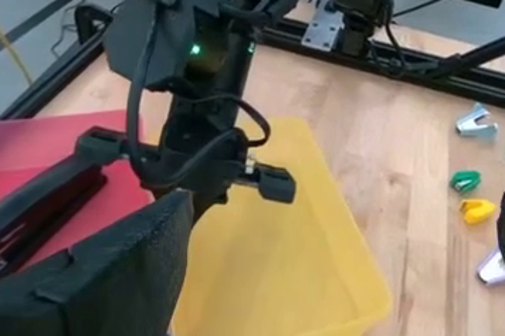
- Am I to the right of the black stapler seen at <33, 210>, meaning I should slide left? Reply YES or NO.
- YES
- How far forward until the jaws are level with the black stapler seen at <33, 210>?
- Depth-wise, along the approach, the black stapler seen at <33, 210> lies in front of the fingers by 279 millimetres.
